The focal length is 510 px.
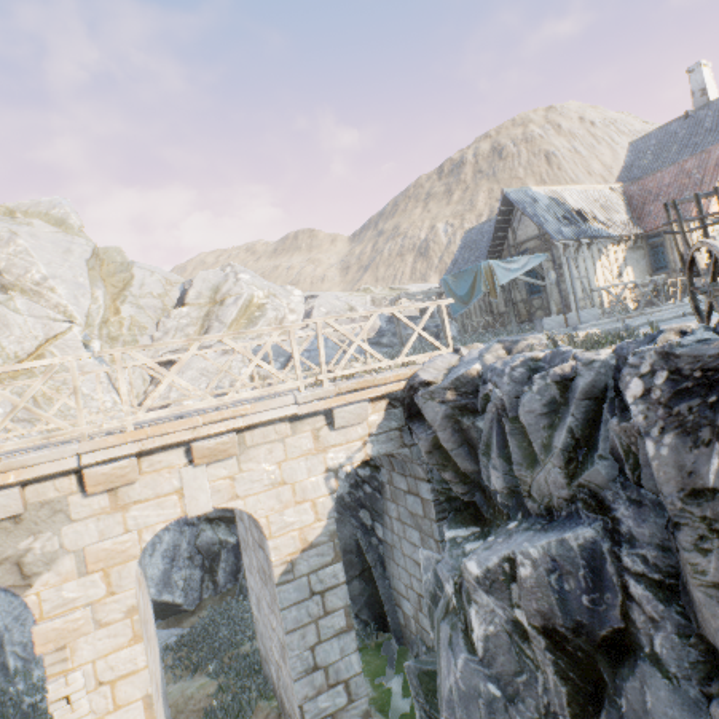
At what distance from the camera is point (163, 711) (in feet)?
31.7

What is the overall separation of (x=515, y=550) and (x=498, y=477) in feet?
4.40

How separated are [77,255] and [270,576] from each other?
2560cm

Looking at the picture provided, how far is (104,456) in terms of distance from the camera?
25.0ft

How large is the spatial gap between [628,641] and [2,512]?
24.9 feet

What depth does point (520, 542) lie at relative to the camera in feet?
19.9

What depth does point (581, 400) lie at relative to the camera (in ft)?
18.2

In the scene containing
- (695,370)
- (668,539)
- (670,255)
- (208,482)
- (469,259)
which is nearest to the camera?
(695,370)

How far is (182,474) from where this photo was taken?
819cm

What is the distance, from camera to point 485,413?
7.44m

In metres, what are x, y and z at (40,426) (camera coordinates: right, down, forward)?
(-6.26, 1.26, 11.20)

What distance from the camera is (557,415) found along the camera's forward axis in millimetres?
5905

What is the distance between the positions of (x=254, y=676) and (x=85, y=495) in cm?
735

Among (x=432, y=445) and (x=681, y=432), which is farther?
(x=432, y=445)

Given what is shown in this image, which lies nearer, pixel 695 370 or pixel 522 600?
pixel 695 370

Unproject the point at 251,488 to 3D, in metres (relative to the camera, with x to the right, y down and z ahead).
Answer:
(-1.65, 2.01, 8.59)

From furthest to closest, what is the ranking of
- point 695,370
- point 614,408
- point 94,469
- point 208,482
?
point 208,482 → point 94,469 → point 614,408 → point 695,370

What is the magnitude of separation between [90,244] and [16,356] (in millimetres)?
9547

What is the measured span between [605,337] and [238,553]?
1694cm

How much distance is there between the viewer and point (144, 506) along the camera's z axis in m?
8.06

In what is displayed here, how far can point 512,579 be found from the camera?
6.06 metres

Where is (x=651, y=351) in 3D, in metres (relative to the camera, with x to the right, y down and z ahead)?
(2.76, -0.08, 4.52)

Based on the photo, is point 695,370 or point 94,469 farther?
point 94,469
